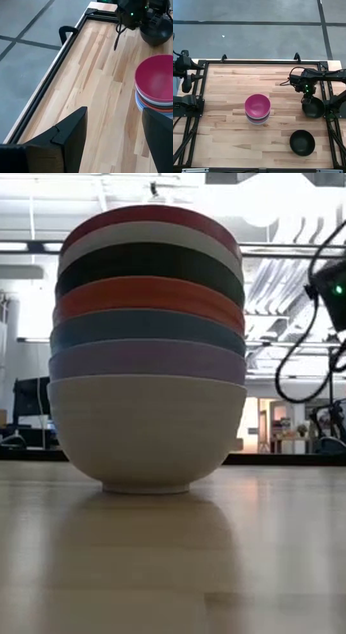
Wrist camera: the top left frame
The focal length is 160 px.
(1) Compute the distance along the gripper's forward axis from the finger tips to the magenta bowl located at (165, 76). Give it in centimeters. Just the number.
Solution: 35.0
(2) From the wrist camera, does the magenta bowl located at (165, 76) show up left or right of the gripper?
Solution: right
